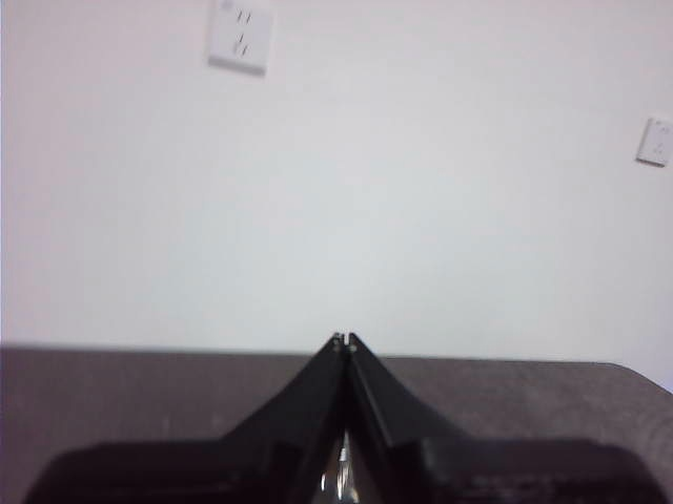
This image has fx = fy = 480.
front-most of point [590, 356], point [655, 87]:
point [655, 87]
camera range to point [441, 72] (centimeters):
81.4
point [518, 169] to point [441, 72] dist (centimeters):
24.1
